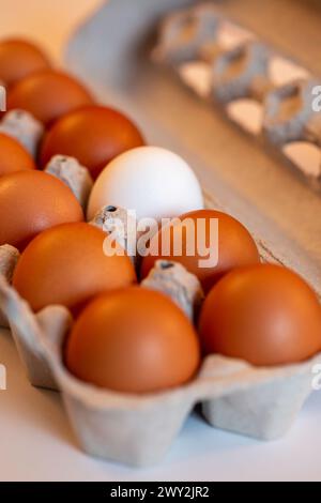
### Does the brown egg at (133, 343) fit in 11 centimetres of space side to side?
Yes

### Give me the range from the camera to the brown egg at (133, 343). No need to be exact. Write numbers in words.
Forty-three centimetres

